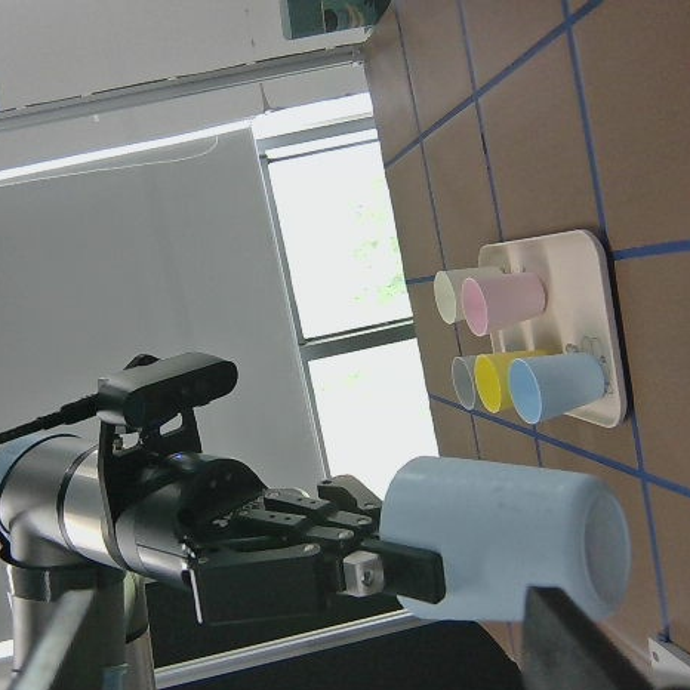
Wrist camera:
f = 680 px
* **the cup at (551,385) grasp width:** 64 mm.
